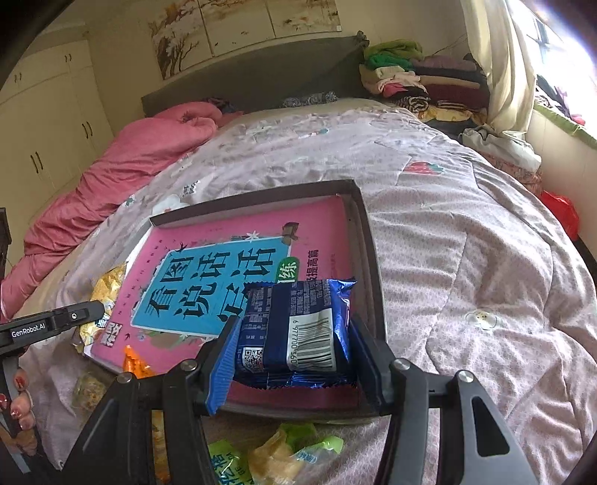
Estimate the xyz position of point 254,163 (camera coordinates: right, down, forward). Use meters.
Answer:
(-0.088, -0.208, 0.453)

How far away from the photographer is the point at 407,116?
64.7 cm

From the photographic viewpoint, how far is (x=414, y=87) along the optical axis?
39.44 inches

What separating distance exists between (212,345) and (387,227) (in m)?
0.193

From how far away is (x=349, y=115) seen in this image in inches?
26.56

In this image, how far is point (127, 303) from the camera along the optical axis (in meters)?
0.215

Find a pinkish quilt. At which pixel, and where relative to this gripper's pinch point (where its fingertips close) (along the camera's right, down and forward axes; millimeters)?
(466,231), offset (170, -66, 52)

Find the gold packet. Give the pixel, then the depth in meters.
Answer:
(108, 284), 0.181 meters

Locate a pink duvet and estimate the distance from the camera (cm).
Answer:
[123, 167], 53.5 cm

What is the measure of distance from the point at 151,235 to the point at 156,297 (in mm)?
133

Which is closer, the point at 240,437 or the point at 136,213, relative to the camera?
the point at 240,437

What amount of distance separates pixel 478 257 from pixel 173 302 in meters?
0.293

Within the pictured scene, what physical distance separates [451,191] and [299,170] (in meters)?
0.252

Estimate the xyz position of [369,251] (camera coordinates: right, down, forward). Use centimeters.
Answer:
(5.4, -0.7, 16.2)

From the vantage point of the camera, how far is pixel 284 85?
4.740ft

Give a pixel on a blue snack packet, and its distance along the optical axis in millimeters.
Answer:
(299,325), 105 millimeters

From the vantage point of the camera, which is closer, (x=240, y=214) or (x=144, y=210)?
(x=240, y=214)

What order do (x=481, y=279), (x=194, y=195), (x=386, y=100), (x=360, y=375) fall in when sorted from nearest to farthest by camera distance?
(x=360, y=375) → (x=481, y=279) → (x=194, y=195) → (x=386, y=100)

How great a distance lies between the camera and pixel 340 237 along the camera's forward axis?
0.681 feet

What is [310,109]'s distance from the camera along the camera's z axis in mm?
1172

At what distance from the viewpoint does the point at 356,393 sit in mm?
111
